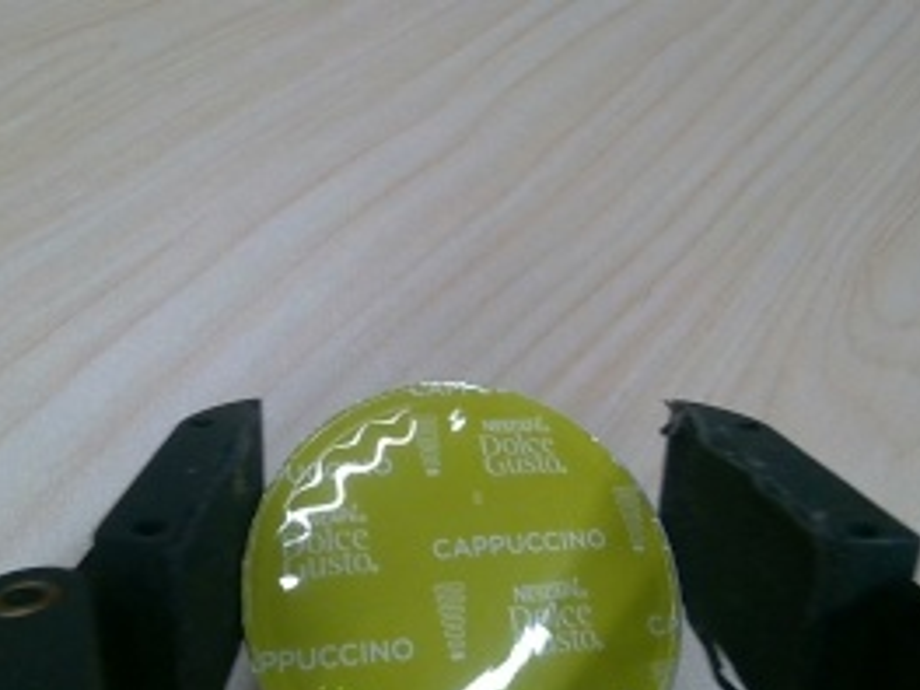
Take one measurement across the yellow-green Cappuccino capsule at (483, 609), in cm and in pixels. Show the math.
Actual span ≈ 4.4 cm
Edge pixels: (246, 609), (676, 609)
Span in pixels = 676 - 246 = 430 px
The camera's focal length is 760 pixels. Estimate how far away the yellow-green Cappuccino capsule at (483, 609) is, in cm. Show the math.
Distance = focal length × actual span / span in pixels = 760 × 4.4 / 430 = 7.8 cm
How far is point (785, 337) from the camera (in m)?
0.16
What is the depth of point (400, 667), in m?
0.07
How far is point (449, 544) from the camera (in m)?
0.08
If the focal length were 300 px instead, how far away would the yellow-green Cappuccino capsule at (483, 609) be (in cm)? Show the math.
Distance = focal length × actual span / span in pixels = 300 × 4.4 / 430 = 3.1 cm
